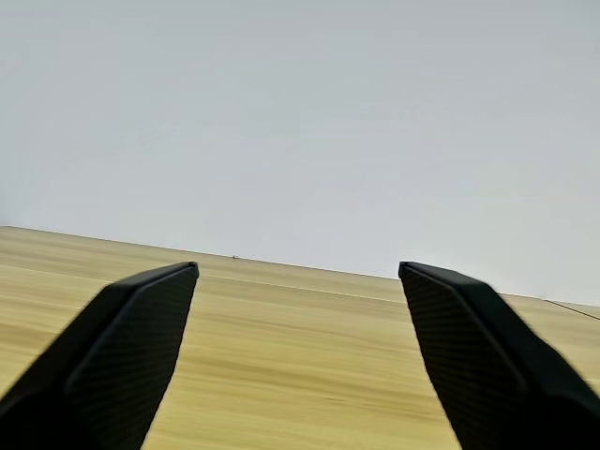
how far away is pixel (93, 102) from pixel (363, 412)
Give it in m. approx 0.794 m
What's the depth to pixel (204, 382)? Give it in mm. 248 mm.
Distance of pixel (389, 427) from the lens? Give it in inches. Approximately 8.8 in.
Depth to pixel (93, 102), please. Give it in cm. Approximately 63.5 cm.
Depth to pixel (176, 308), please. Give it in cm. Close to 8.6 cm.
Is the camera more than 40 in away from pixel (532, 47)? no
